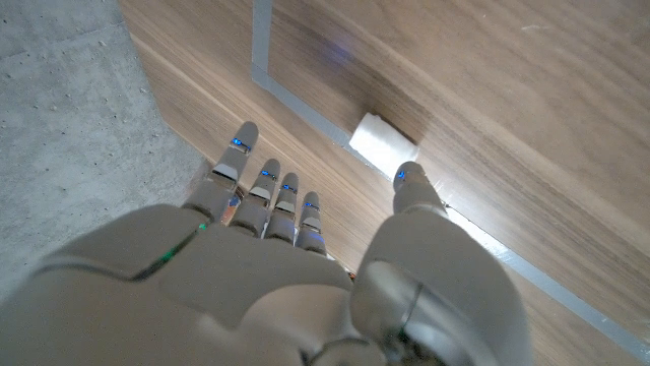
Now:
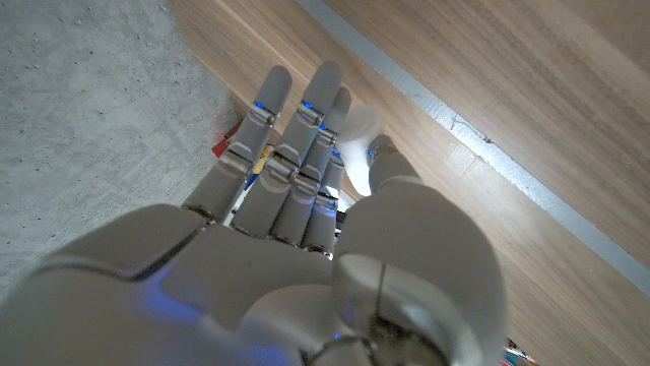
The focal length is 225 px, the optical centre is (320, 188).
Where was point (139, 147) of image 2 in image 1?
[103, 218]
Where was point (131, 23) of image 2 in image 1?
[109, 105]
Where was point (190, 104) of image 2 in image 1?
[163, 171]
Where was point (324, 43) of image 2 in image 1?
[298, 126]
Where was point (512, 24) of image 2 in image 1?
[448, 123]
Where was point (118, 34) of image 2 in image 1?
[94, 115]
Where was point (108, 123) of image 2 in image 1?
[70, 199]
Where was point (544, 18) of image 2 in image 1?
[470, 120]
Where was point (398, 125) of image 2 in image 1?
[369, 192]
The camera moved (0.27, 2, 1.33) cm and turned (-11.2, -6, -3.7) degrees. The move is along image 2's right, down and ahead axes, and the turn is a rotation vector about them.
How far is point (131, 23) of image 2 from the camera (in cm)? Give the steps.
In image 1: (109, 105)
Lens distortion: small, but non-square pixels can throw off triangulation
Depth by eye ≈ 34.6 cm
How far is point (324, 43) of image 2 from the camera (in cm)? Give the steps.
In image 1: (298, 126)
Lens distortion: small, but non-square pixels can throw off triangulation
Depth by eye ≈ 22.6 cm
